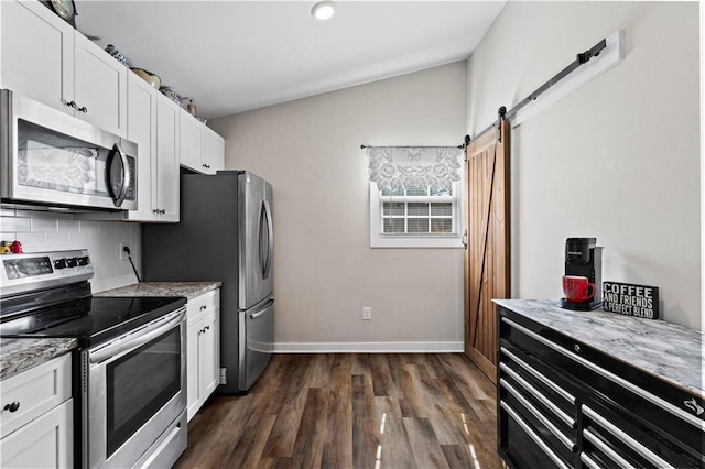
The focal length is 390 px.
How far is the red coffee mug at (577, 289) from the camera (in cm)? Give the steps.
Endpoints: (562, 288), (596, 288)
True span ~ 15.3 cm
Span in pixels = 596 - 562 = 34 px
Depth = focal length * true span / span in pixels = 390 * 15.3 / 34 = 175.5 cm
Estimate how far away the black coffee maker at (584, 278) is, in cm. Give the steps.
Endpoints: (583, 237), (582, 310)
True span ~ 35.1 cm
Span in pixels = sqrt((583 - 582)**2 + (310 - 237)**2) = 73 px
Depth = focal length * true span / span in pixels = 390 * 35.1 / 73 = 187.5 cm
